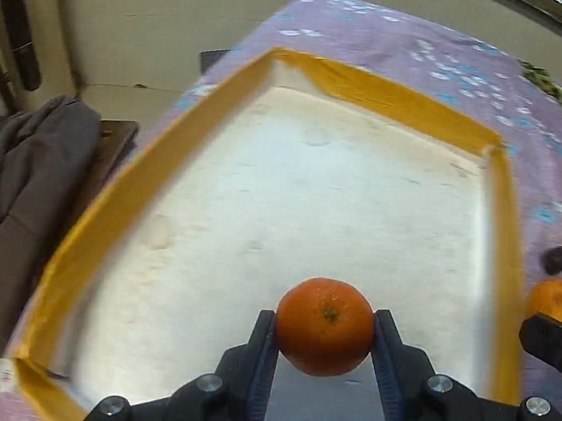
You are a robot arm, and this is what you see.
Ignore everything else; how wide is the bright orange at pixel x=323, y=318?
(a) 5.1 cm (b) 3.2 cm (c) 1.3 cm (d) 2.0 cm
b
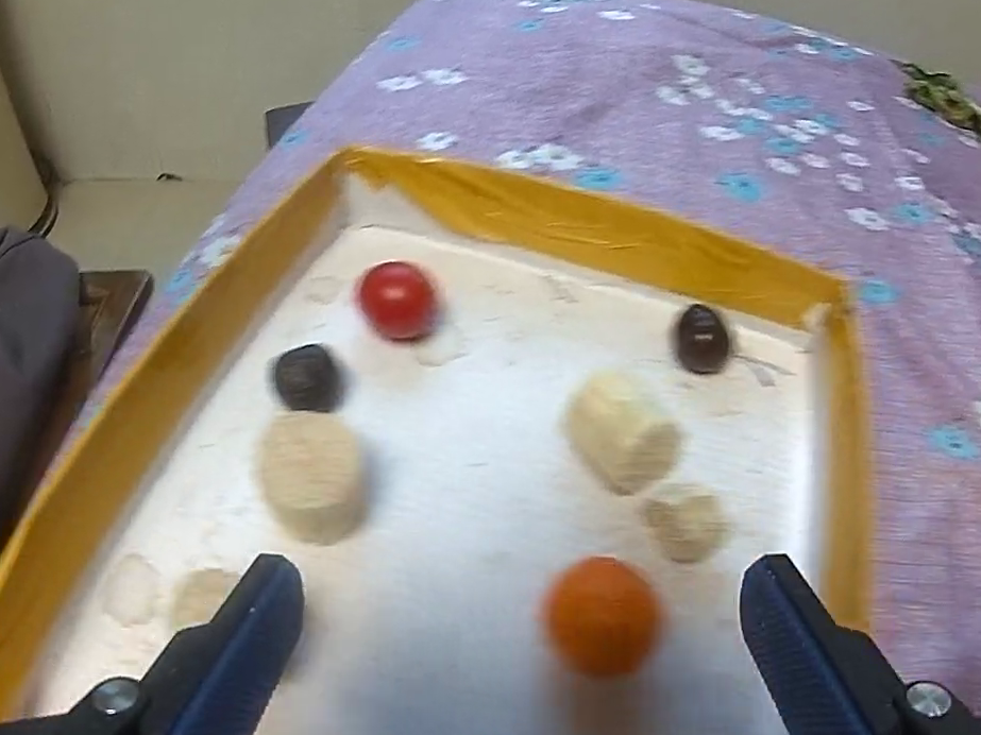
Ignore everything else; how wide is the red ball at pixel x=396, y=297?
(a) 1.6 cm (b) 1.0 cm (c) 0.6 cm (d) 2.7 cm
d
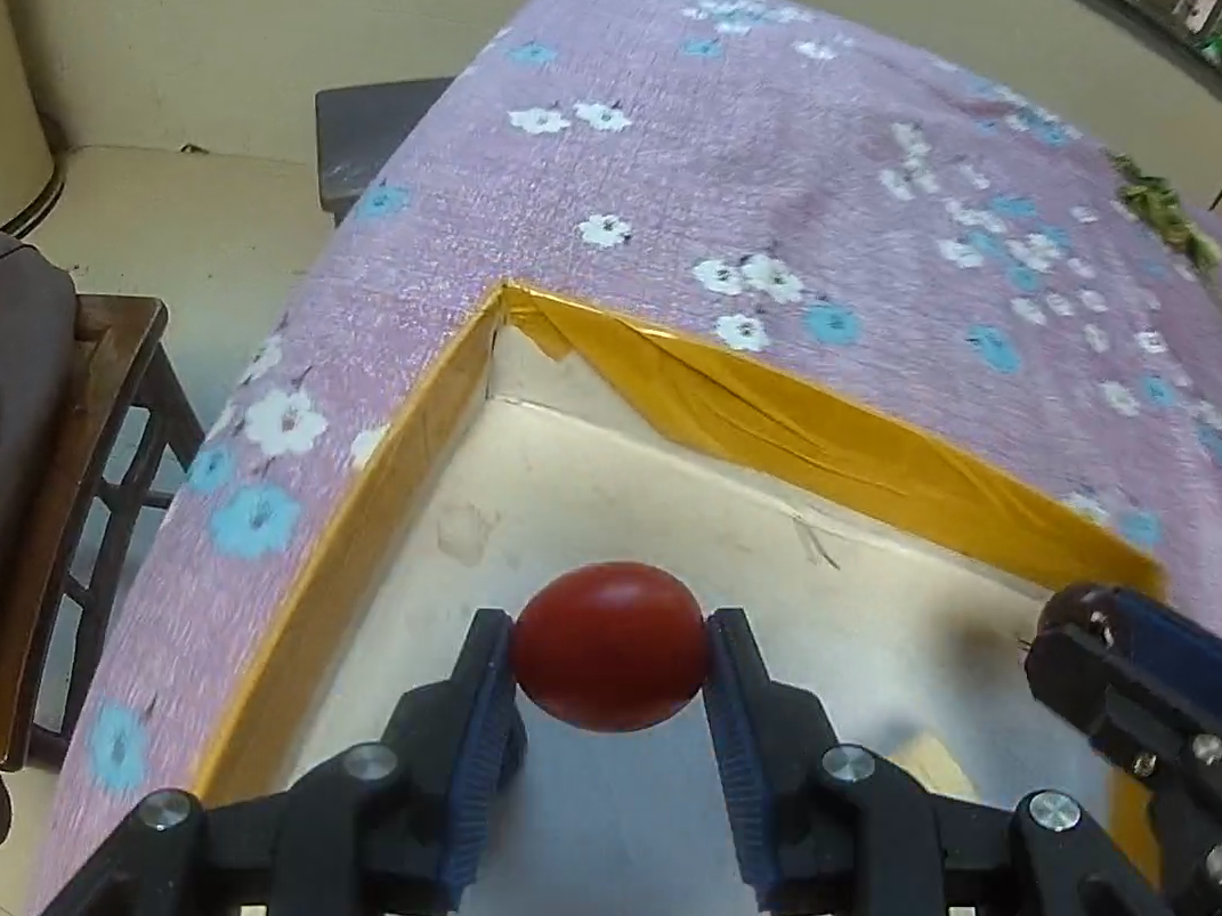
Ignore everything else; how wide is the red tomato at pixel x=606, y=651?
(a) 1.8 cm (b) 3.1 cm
b
